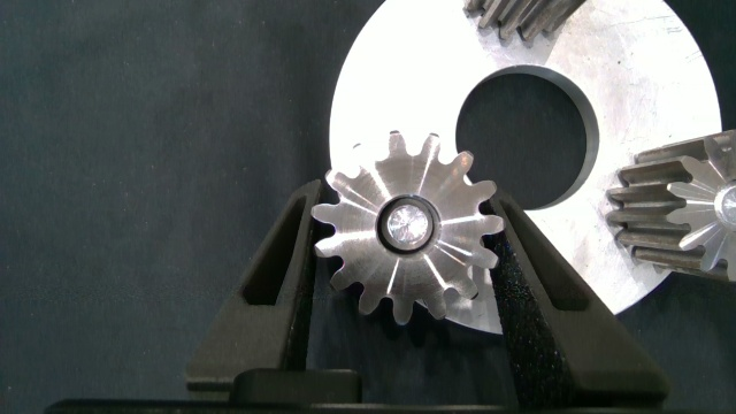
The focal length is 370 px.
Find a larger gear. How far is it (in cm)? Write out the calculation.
Location: (409, 223)
Opposite edges: (333, 277), (489, 180)
Apparent size = √((489 − 333)² + (277 − 180)²) = 184 px
Physical size ≈ 4.7 cm
Depth = focal length × physical size / apparent size = 370 × 4.7 / 184 = 9.5 cm
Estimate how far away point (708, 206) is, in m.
0.105
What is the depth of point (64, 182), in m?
0.134
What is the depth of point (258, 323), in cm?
7.1
